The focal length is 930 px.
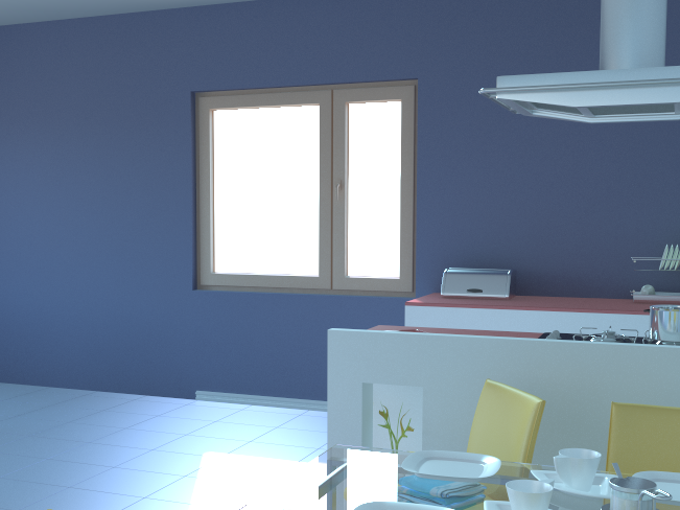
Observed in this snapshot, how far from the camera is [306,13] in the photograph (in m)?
5.58

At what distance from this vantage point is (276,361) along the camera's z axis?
5737 mm

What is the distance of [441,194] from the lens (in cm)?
535

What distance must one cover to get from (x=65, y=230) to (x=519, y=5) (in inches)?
128

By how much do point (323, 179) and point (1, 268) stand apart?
249 cm

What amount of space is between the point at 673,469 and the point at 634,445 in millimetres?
110

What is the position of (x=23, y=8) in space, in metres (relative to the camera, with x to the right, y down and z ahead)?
(-2.01, -1.56, 5.83)

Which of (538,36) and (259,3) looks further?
(259,3)

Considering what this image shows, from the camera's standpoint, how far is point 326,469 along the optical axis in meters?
2.22

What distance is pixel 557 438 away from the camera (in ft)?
9.86

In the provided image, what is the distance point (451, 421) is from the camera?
3119 mm

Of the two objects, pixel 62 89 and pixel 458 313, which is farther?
pixel 62 89

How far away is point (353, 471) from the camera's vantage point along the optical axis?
7.25 ft

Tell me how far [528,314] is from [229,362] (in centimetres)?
208

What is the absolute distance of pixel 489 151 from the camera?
5.24 metres

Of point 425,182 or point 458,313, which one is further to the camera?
point 425,182

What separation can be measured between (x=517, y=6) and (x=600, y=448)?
295cm

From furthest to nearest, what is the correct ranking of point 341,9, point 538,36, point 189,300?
point 189,300 > point 341,9 > point 538,36

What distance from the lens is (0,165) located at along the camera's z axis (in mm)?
6388

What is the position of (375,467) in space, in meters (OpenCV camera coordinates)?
(0.09, 0.52, 2.25)

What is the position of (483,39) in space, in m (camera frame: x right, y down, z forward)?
(0.79, -1.19, 5.23)

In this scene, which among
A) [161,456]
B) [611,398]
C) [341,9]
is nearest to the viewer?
[611,398]

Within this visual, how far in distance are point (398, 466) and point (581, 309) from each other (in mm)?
2494
